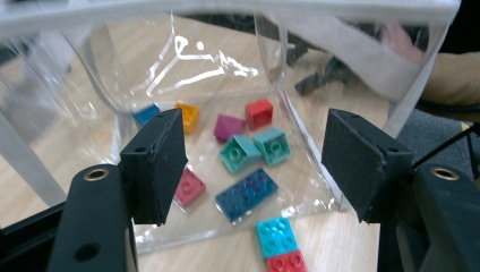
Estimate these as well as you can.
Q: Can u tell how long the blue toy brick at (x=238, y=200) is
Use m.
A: It comes to about 0.062 metres.
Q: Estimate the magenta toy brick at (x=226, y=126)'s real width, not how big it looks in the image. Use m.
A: I'd say 0.034 metres.
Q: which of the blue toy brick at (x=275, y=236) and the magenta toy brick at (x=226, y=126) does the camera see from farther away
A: The magenta toy brick is farther.
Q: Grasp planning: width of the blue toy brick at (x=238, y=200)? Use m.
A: I'd say 0.032 metres.
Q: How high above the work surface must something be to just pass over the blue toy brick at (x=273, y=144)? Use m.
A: It reaches 0.031 metres.
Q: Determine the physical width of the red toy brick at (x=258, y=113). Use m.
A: Around 0.035 metres across.
